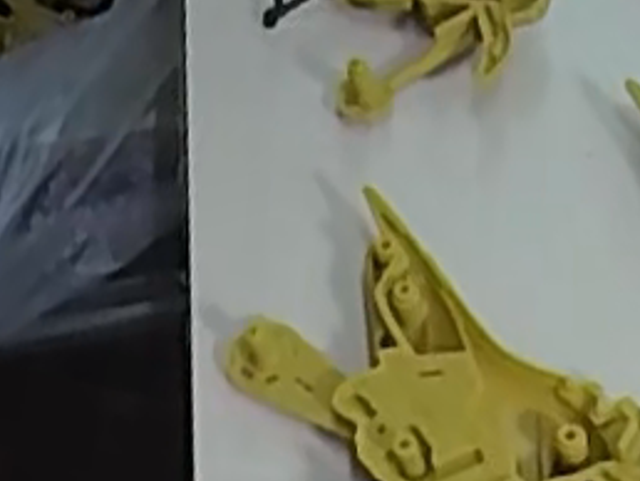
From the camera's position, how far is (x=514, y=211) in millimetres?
342

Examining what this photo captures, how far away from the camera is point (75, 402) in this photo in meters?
0.67

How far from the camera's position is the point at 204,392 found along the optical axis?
30.5cm

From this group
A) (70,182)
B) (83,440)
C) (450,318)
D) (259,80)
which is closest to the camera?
(450,318)

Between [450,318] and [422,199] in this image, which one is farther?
[422,199]

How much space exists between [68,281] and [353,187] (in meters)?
0.19

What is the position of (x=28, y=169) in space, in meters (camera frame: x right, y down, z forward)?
(-0.097, -0.024, 0.508)

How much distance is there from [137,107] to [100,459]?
228 mm

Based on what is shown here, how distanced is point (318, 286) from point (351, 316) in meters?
0.01

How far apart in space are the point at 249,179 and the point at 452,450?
0.329ft

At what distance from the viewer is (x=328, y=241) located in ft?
1.08

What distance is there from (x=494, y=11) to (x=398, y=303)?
0.282 ft

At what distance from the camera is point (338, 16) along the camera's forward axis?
37.1 cm

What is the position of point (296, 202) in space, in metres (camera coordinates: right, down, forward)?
(-0.005, -0.009, 0.343)

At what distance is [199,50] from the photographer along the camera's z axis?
0.39 meters

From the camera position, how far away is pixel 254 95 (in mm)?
370

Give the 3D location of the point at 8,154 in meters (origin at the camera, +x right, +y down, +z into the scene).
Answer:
(-0.103, -0.029, 0.506)

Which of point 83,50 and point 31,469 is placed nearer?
point 83,50

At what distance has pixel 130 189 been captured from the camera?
1.656 ft

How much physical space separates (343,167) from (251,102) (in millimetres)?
38

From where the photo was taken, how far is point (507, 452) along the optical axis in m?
0.28

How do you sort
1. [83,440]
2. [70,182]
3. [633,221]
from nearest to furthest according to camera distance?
[633,221] → [70,182] → [83,440]
